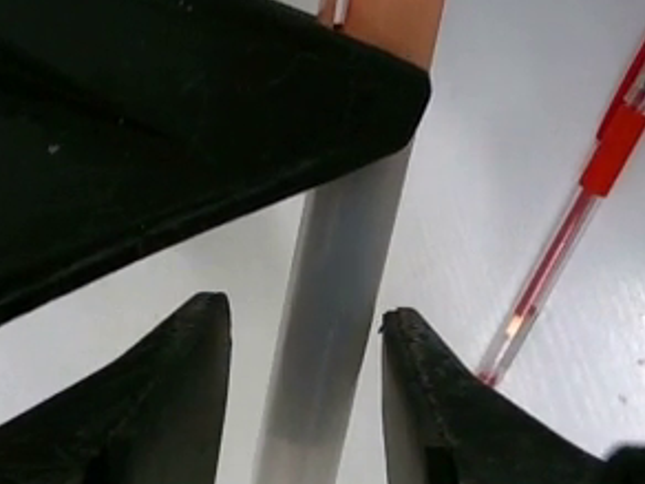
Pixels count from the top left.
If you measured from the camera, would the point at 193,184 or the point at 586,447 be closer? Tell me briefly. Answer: The point at 193,184, it seems.
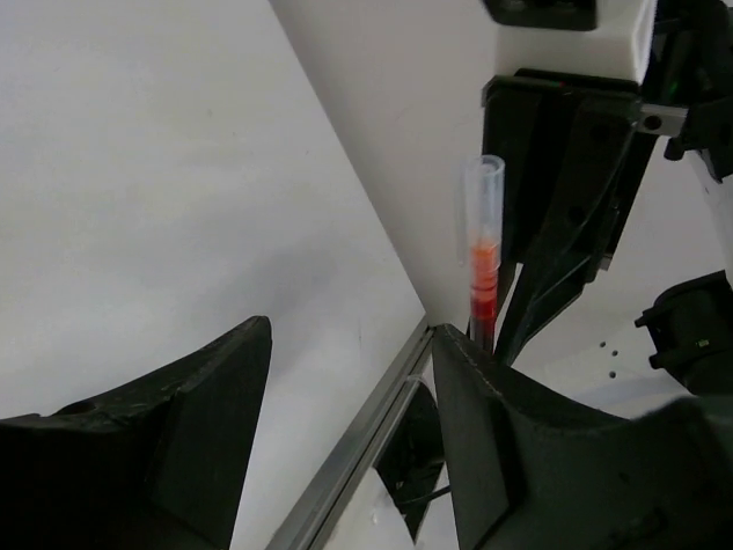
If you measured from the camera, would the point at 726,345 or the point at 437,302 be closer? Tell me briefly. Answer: The point at 726,345, it seems.
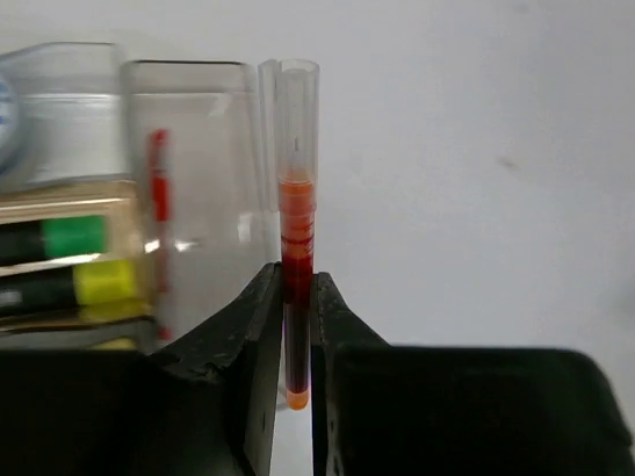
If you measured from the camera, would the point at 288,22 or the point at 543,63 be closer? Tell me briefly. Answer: The point at 288,22, it seems.
